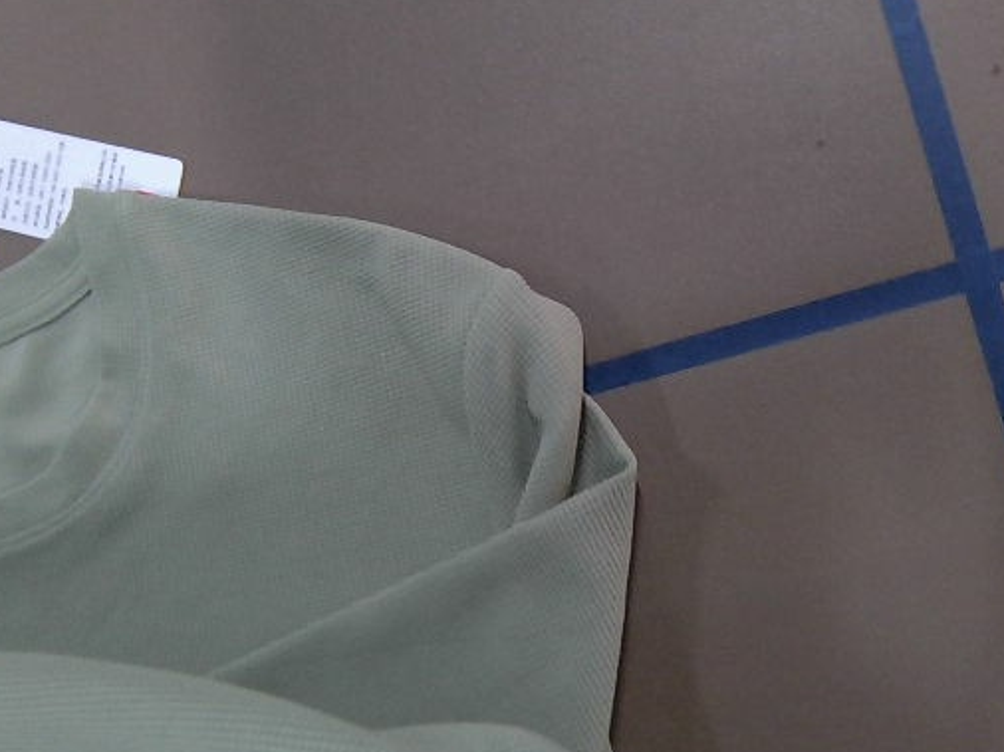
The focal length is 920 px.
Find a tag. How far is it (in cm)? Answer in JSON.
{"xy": [22, 171], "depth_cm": 35.0}
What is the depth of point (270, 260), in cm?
32.4
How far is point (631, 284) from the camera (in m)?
0.301
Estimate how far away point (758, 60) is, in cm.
29.2
